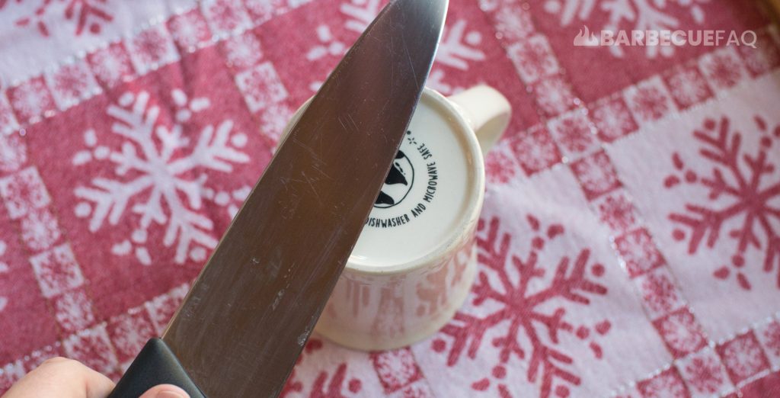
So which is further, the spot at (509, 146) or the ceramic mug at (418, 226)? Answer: The spot at (509, 146).
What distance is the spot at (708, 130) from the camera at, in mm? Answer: About 592 millimetres.
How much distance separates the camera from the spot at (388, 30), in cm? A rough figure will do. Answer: About 48 centimetres.
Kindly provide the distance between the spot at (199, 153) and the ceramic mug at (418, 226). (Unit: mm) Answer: About 151 millimetres.
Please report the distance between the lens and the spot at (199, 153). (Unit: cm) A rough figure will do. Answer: About 58 centimetres.
